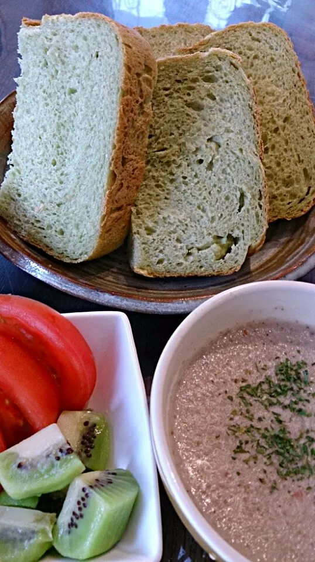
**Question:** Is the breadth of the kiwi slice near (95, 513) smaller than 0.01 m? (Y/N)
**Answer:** N

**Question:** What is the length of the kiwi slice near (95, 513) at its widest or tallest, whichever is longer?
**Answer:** 0.036 m or so.

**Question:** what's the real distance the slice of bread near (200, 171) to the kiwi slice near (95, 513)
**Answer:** Around 0.183 m, point to point.

